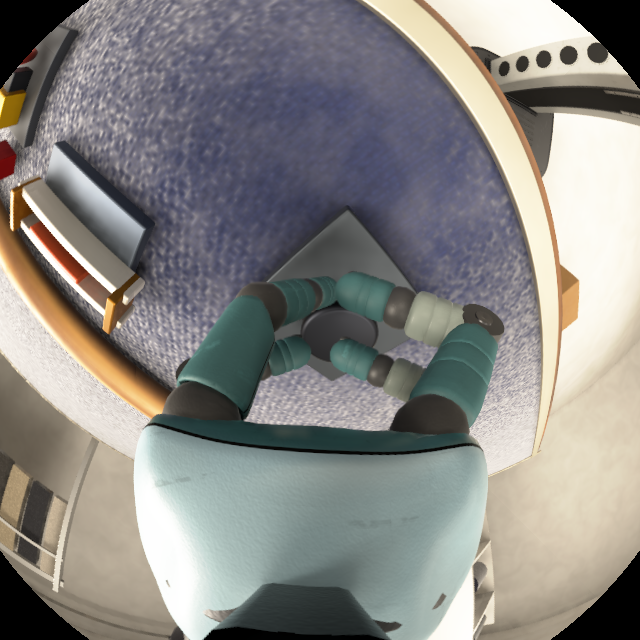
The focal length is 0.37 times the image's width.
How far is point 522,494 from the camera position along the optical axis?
1921 mm

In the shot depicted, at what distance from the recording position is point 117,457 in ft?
6.170

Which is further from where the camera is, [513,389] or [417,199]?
[513,389]

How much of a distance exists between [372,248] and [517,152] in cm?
13.7

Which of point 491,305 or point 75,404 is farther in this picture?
point 75,404

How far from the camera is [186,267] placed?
17.7cm

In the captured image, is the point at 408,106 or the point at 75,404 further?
the point at 75,404

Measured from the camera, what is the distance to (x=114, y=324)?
0.512 feet

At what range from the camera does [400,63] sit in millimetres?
77

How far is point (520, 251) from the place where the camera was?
15.0 cm

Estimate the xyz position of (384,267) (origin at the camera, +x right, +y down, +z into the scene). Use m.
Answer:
(0.044, -0.036, 0.155)

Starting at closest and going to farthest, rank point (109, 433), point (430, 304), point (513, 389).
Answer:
1. point (430, 304)
2. point (513, 389)
3. point (109, 433)

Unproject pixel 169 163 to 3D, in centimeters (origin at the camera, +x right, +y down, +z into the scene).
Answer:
(-10.9, -11.3, 12.1)

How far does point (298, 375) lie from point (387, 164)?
0.221 meters

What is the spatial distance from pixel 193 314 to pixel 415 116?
245 mm

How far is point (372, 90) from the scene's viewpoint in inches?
3.67

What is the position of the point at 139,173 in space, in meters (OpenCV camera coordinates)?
(-0.140, -0.114, 0.122)

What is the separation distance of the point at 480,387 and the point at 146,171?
228 mm

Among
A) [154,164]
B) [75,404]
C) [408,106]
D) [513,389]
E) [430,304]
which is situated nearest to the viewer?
[430,304]

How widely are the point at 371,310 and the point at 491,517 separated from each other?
4448 millimetres

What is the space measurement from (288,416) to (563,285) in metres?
1.486

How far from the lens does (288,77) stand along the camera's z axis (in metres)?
0.089

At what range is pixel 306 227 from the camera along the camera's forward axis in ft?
0.513
